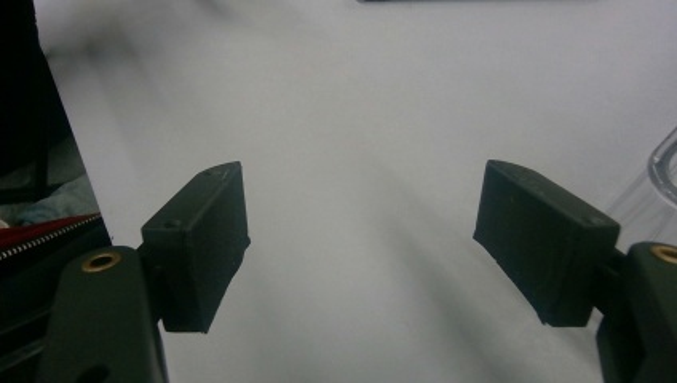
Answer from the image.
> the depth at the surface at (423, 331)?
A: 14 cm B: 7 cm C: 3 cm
A: 14 cm
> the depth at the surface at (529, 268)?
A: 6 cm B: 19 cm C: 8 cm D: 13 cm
C: 8 cm
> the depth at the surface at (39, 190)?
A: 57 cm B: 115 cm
B: 115 cm
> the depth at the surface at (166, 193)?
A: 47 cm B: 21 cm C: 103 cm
B: 21 cm
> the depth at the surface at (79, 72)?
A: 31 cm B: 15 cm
A: 31 cm
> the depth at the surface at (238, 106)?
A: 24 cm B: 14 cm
A: 24 cm
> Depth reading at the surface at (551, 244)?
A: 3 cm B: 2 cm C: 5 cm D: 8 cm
D: 8 cm
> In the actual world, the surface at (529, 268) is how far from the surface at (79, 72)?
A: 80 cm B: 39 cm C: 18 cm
B: 39 cm
